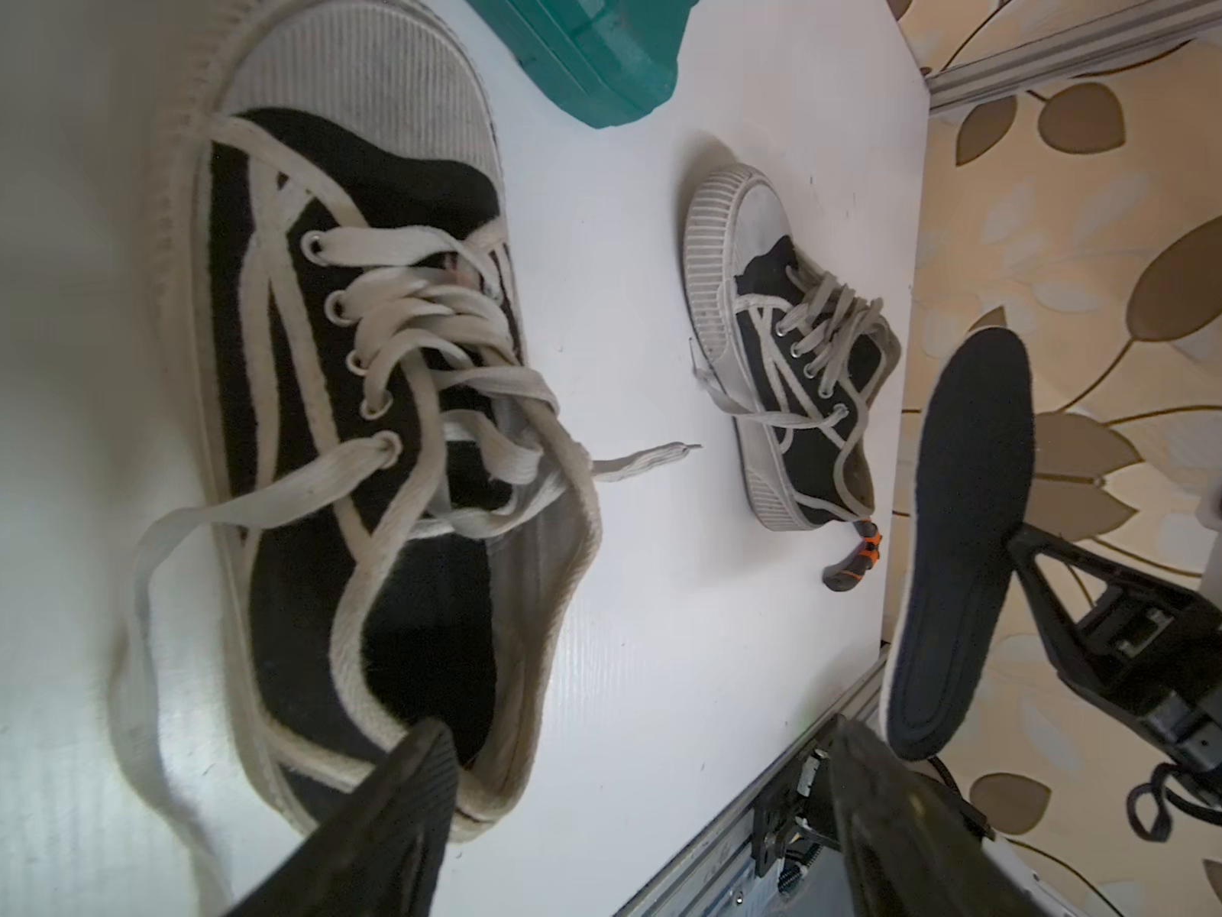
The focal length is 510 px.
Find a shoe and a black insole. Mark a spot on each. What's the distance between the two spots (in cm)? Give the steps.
Shoe: pixel (800, 348), depth: about 30.5 cm
Black insole: pixel (974, 472), depth: about 28.1 cm
Difference across the image: about 11.1 cm
Depth difference = 30.5 - 28.1 = 2.4 cm
Straight-line distance = sqrt(difference across the image^2 + depth difference^2) = sqrt(11.1^2 + 2.4^2) = 11.4 cm
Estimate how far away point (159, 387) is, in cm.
14.2
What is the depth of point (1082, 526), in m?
0.617
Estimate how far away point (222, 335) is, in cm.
12.1
